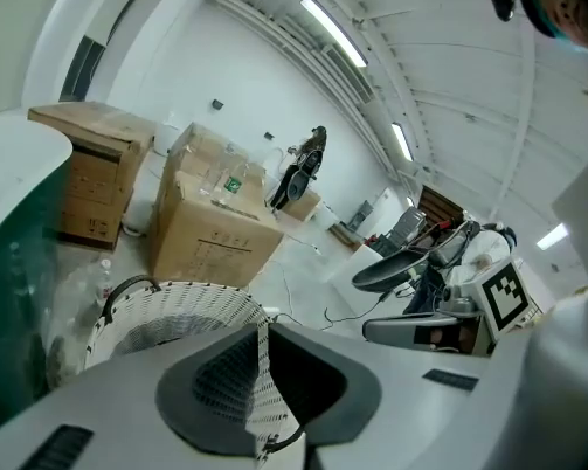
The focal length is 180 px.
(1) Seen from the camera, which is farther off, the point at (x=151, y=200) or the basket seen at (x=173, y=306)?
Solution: That's the point at (x=151, y=200).
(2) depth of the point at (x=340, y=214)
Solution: It's 510.4 cm away.
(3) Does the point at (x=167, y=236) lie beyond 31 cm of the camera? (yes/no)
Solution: yes
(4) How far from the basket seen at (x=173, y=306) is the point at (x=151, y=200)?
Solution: ~120.9 cm
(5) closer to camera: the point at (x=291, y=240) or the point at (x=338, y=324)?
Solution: The point at (x=338, y=324), I think.
